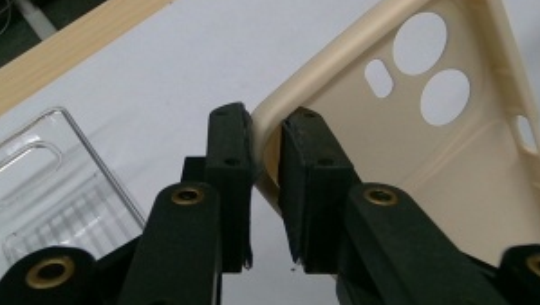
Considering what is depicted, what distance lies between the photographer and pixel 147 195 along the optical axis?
0.906ft

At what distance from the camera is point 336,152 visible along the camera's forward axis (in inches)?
3.02

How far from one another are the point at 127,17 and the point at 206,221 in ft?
1.370

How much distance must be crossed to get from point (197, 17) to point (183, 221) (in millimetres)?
344

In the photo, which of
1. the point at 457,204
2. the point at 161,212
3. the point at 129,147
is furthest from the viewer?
the point at 129,147

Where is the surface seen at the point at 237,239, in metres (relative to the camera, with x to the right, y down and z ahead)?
(-0.007, 0.018, 0.083)

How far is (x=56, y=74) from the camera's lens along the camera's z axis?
15.13 inches

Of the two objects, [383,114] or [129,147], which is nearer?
[383,114]

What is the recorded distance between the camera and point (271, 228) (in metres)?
0.256

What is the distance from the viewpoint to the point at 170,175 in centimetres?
28.3

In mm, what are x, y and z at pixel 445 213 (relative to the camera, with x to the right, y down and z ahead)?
(59, 21, 138)

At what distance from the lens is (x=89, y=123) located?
1.043ft

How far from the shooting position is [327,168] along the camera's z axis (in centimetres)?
7.2

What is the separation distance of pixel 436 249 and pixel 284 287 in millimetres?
191

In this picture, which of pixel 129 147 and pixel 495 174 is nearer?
pixel 495 174

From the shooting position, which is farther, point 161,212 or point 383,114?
point 383,114

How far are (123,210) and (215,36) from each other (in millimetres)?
179

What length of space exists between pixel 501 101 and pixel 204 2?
0.321 meters

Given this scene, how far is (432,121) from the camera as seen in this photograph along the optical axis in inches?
11.25

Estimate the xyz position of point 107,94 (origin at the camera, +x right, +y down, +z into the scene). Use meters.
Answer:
(-0.144, -0.051, 0.334)

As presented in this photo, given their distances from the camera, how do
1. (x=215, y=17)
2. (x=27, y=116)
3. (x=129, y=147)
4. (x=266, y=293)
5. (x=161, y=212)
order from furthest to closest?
(x=215, y=17) > (x=27, y=116) > (x=129, y=147) > (x=266, y=293) > (x=161, y=212)

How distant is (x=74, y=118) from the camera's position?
324mm

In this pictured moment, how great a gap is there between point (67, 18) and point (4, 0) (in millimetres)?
377
